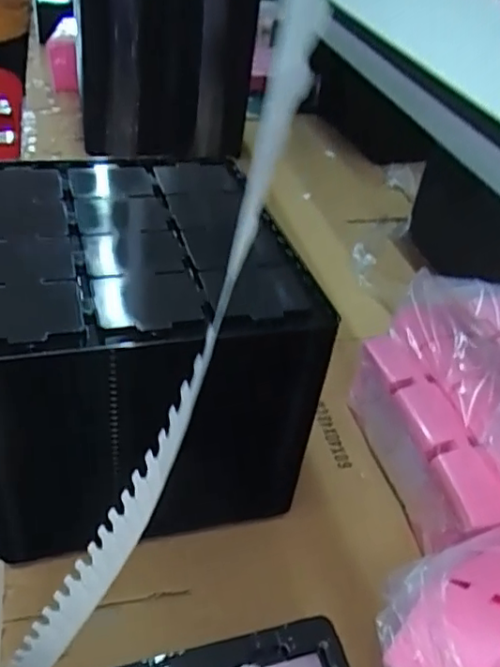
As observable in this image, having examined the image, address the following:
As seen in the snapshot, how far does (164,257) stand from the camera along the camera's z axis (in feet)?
2.029

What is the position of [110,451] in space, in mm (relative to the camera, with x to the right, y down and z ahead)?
(-141, 119, 607)

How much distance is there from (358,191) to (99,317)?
107.7 cm

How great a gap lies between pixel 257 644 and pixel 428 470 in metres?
0.285

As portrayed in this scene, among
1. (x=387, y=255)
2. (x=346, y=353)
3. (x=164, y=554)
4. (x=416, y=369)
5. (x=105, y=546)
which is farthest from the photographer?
(x=387, y=255)

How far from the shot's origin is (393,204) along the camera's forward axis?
1467mm

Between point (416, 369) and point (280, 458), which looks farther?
point (416, 369)

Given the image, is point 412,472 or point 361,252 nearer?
point 412,472

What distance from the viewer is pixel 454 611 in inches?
19.29

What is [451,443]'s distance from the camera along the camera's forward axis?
67.7 cm

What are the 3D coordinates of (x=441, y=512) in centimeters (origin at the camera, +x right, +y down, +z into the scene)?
(20.8, 19.5, 66.0)

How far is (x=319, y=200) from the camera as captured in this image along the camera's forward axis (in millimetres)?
1414

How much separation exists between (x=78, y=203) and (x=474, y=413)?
0.500m

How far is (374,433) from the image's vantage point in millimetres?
775

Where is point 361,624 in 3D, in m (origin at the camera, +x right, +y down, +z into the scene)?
(0.126, 0.328, 0.675)

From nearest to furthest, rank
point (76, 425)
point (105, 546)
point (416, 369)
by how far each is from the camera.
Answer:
1. point (105, 546)
2. point (76, 425)
3. point (416, 369)

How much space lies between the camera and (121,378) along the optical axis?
541 millimetres

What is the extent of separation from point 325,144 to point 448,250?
41.4cm

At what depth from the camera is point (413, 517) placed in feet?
2.346

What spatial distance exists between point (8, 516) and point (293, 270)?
1.299ft

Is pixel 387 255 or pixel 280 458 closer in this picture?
pixel 280 458

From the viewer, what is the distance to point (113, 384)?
0.546 metres

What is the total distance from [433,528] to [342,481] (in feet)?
0.508
